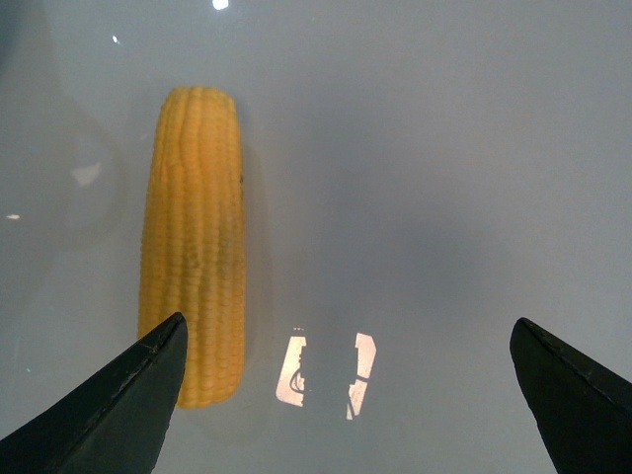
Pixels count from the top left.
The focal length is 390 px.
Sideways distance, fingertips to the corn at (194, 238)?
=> 0.063m to the left.
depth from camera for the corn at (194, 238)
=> 0.176m.
